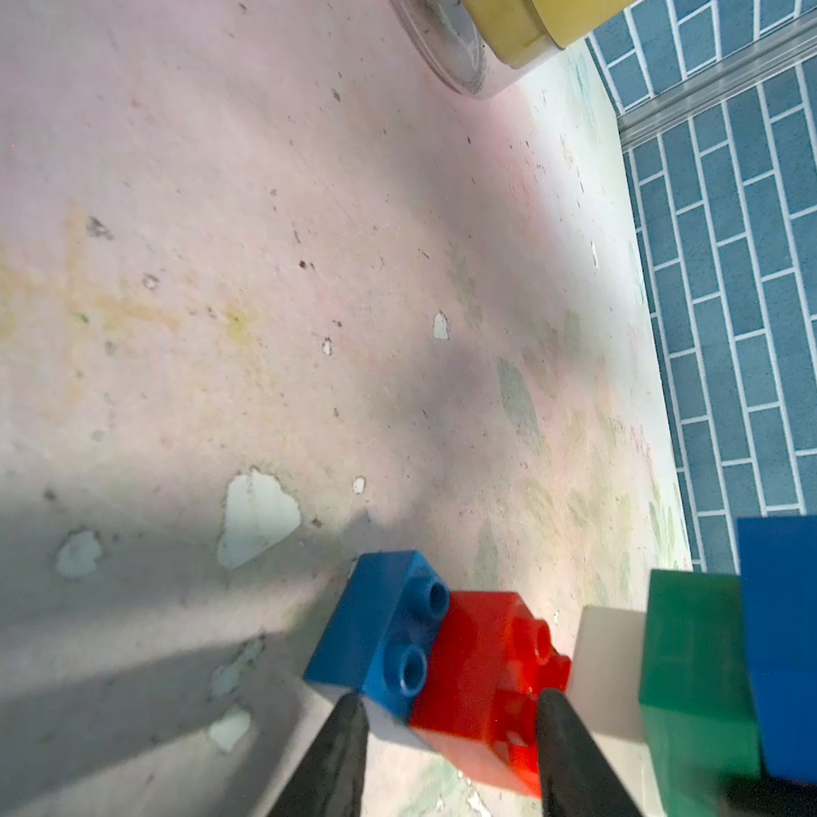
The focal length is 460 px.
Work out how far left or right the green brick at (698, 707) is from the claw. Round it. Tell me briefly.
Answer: Around 2 inches right.
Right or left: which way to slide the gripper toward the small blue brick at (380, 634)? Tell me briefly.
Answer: The small blue brick at (380, 634)? left.
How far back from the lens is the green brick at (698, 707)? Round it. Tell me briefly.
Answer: The camera is 3 inches from the green brick at (698, 707).
